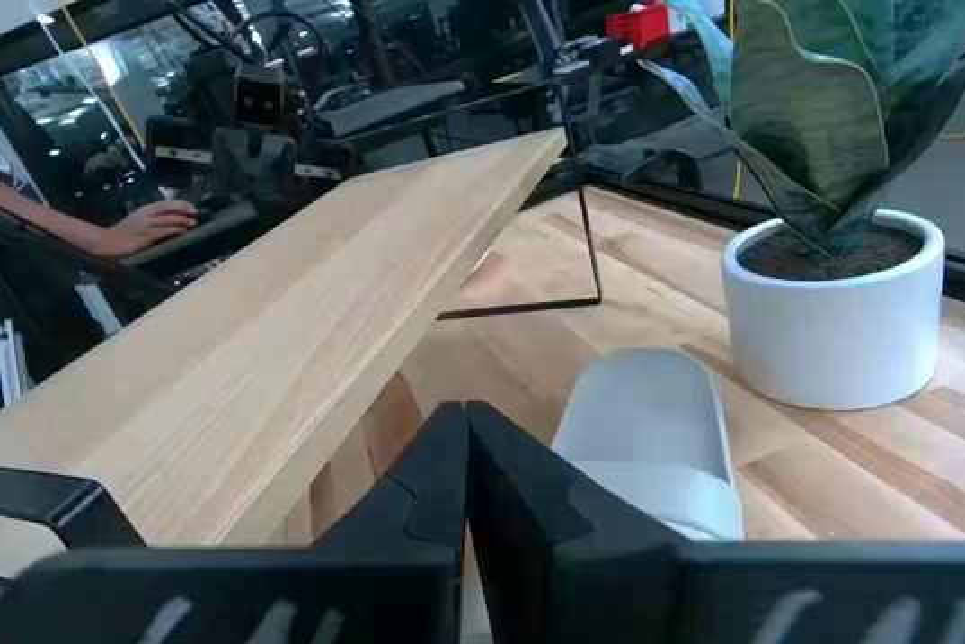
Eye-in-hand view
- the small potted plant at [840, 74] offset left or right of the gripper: Right by 15.4cm
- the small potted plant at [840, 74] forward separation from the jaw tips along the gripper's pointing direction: 14.6cm
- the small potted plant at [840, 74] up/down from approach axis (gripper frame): Up by 6.8cm
